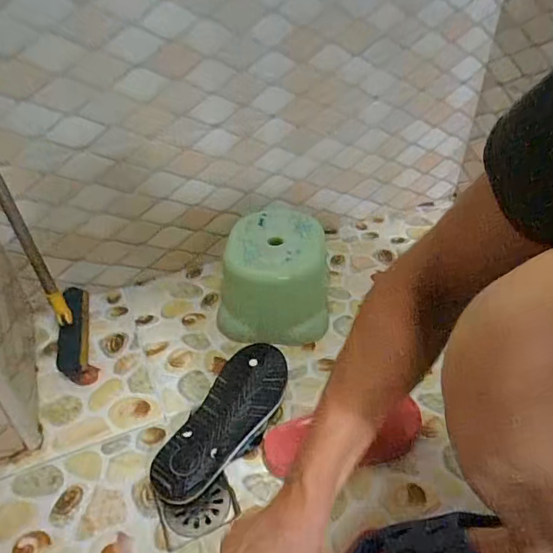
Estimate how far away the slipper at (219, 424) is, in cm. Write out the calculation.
Opposite edges: (279, 349), (164, 502)
True size across the line of sight ≈ 28.0 cm
Size in pixels = √((279 - 164)² + (502 - 349)²) = 191 px
Focal length ≈ 450 px
Depth = focal length × true size / size in pixels = 450 × 28.0 / 191 = 66.0 cm
